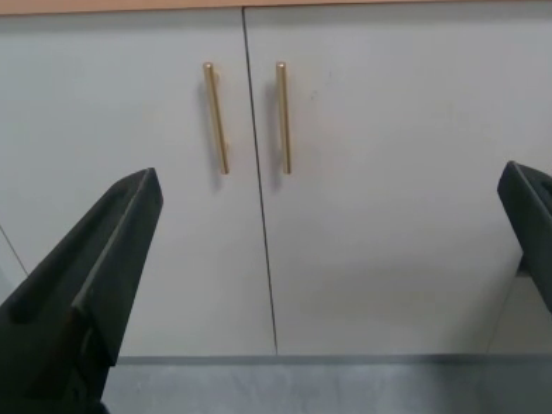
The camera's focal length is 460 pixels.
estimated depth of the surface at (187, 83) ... 0.535m
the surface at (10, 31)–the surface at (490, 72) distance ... 0.537m
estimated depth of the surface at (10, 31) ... 0.506m
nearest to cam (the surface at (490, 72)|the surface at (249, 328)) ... The surface at (490, 72)
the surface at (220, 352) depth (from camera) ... 0.866m
